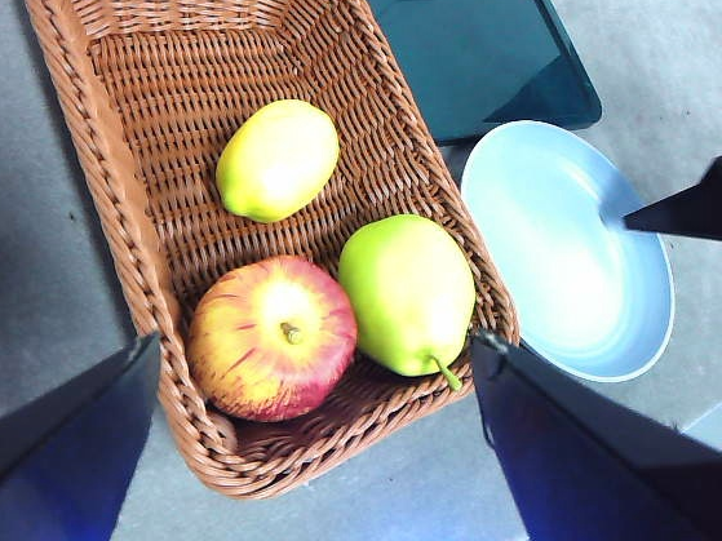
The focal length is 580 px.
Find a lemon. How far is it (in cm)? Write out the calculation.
Location: (279, 159)
Opposite edges: (229, 211), (327, 113)
Apparent span = sqrt((327 - 229)^2 + (211 - 113)^2) = 139 px
Real span ≈ 7.8 cm
Depth = focal length * real span / apparent span = 580 * 7.8 / 139 = 32.5 cm
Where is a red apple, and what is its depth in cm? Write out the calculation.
Location: (271, 337)
Opposite edges: (247, 265), (297, 415)
Apparent span = sqrt((297 - 247)^2 + (415 - 265)^2) = 158 px
Real span ≈ 6.7 cm
Depth = focal length * real span / apparent span = 580 * 6.7 / 158 = 24.6 cm
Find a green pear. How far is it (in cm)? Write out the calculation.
Location: (408, 289)
Opposite edges: (391, 369), (419, 216)
Apparent span = sqrt((419 - 391)^2 + (369 - 216)^2) = 156 px
Real span ≈ 8.0 cm
Depth = focal length * real span / apparent span = 580 * 8.0 / 156 = 29.7 cm
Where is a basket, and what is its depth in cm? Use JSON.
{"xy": [91, 115], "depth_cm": 26.1}
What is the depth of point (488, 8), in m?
0.53
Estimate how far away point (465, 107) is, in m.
0.46
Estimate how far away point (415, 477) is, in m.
0.33
